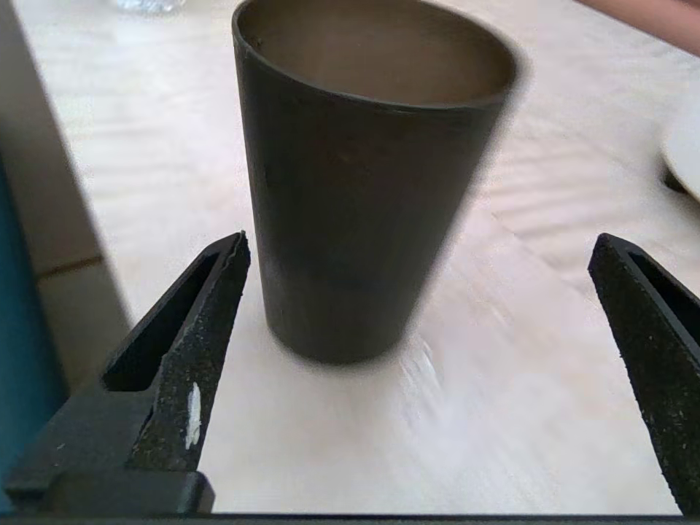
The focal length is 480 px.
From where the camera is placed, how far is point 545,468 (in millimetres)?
158

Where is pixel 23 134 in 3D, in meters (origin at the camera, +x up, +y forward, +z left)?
(0.235, 0.908, 0.597)

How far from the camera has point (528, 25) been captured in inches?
21.17

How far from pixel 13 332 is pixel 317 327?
478 millimetres

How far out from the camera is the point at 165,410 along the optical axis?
0.254 ft

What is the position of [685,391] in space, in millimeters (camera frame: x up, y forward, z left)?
(-22, 78, -57)

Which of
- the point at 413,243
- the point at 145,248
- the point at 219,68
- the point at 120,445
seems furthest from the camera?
the point at 219,68

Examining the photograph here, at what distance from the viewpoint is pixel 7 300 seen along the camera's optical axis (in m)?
0.537

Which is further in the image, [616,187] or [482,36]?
[616,187]

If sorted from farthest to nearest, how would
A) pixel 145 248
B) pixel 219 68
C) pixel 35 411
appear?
pixel 35 411 > pixel 219 68 > pixel 145 248

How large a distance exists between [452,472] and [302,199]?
0.327 feet

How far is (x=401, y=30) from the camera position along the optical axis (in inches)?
6.24

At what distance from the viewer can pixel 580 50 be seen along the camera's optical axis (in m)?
0.497

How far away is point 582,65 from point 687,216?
24.3 centimetres

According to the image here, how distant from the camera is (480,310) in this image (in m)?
0.207

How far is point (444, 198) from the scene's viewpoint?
0.439ft

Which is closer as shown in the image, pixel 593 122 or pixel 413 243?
pixel 413 243

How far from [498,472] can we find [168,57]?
354 mm

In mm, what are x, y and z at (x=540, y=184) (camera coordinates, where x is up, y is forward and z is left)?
(48, 291, -118)

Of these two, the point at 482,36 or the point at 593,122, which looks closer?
the point at 482,36

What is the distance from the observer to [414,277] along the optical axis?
158 millimetres

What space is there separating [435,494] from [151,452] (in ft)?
0.343

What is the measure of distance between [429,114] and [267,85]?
1.59 inches
